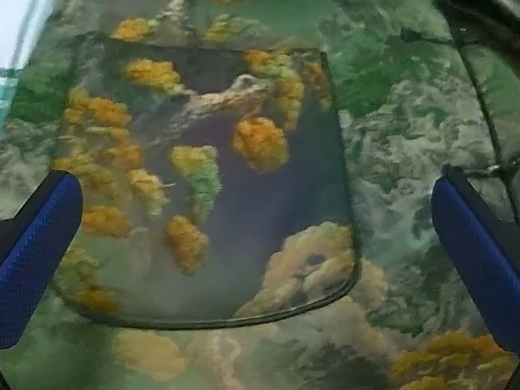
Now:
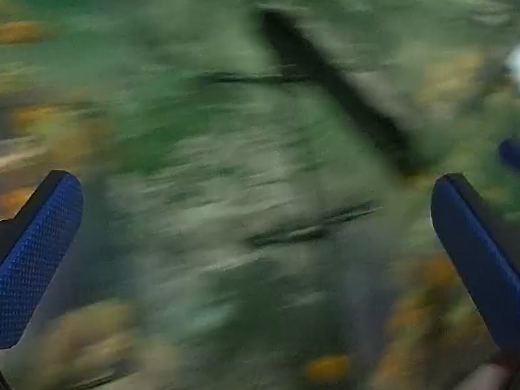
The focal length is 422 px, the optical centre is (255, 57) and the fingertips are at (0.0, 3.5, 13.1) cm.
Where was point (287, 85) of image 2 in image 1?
[465, 47]
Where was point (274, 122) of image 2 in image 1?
[462, 75]
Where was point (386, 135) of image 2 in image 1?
out of view
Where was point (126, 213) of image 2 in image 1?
[348, 143]
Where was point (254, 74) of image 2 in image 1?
[440, 36]
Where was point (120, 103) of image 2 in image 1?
[334, 51]
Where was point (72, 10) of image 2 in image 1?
out of view
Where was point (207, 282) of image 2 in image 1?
[419, 208]
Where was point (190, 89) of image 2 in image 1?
[391, 44]
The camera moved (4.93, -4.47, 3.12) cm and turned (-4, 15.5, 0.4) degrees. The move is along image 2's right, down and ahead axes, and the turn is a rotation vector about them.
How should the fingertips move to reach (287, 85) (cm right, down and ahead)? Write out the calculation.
Match in image 1: (465, 47)
Lens distortion: significant, but it mostly cancels in the depth
With the camera's turn undone = (465, 47) rotated by (4, -15.5, -0.4) degrees = (337, 18)
Parallax in y = 18 − 85 = -67 px
Pixels from centre = 18 − 57 = -39 px
Depth = (focal length × move down − pixels from centre × move ahead) ÷ parallax = (422 × (-4.47) − (-39) × 3.12) ÷ (-67) = (-1886.34 − (-121.68)) ÷ (-67) = -1764.66 ÷ (-67) = 26.3 cm
Right of the camera = (x − centre x) × depth ÷ focal length = (287 − 255) × 26.3 ÷ 422 = 2.0 cm
Down from the camera = (y − centre y) × depth ÷ focal length = (85 − 57) × 26.3 ÷ 422 = 1.7 cm
Offset = (right, down, depth) − fingertips = (2.0, 1.7, 26.3) − (0.0, 3.5, 13.1) = (2.0, -1.8, 13.2) cm
Between the fingers? no
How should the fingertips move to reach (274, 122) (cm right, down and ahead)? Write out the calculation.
Match in image 1: (462, 75)
Lens distortion: significant, but it mostly cancels in the depth
With the camera's turn undone = (462, 75) rotated by (4, -15.5, -0.4) degrees = (334, 44)
Parallax in y = 44 − 122 = -78 px
Pixels from centre = 44 − 57 = -13 px
Depth = (focal length × move down − pixels from centre × move ahead) ÷ parallax = (422 × (-4.47) − (-13) × 3.12) ÷ (-78) = (-1886.34 − (-40.56)) ÷ (-78) = -1845.78 ÷ (-78) = 23.7 cm
Right of the camera = (x − centre x) × depth ÷ focal length = (274 − 255) × 23.7 ÷ 422 = 1.1 cm
Down from the camera = (y − centre y) × depth ÷ focal length = (122 − 57) × 23.7 ÷ 422 = 3.7 cm
Offset = (right, down, depth) − fingertips = (1.1, 3.7, 23.7) − (0.0, 3.5, 13.1) = (1.1, 0.2, 10.6) cm
Between the fingers? no
